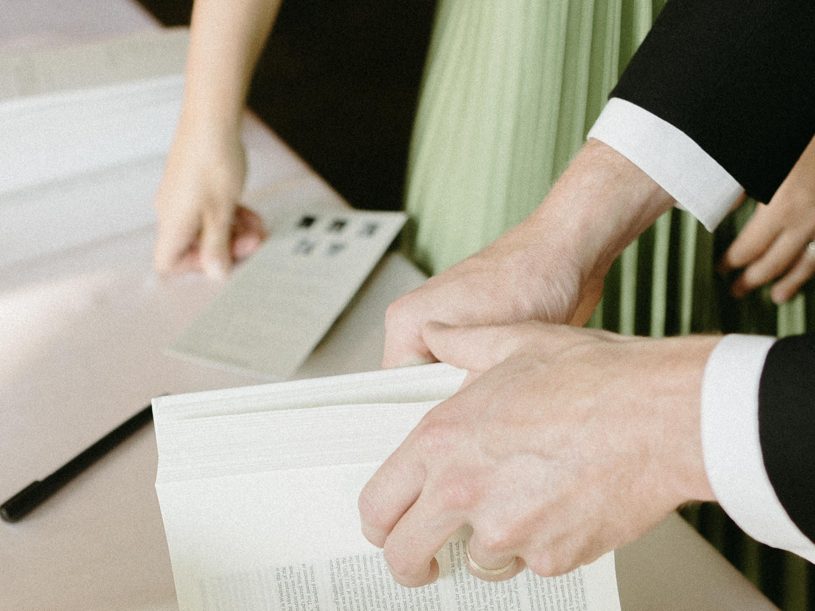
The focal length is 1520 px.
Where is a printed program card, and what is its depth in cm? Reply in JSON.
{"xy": [290, 293], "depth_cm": 90.7}
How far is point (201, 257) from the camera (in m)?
0.954
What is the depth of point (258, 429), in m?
0.621
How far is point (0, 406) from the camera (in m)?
0.848
